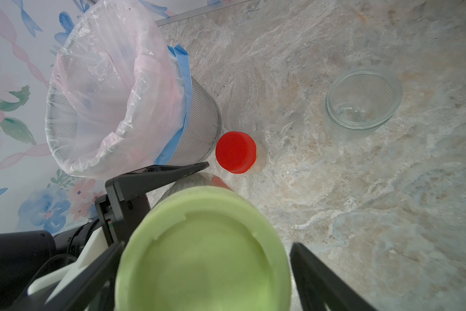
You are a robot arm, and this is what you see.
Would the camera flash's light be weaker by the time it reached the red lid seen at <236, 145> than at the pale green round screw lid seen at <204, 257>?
yes
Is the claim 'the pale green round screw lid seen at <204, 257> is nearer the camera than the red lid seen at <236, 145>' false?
no
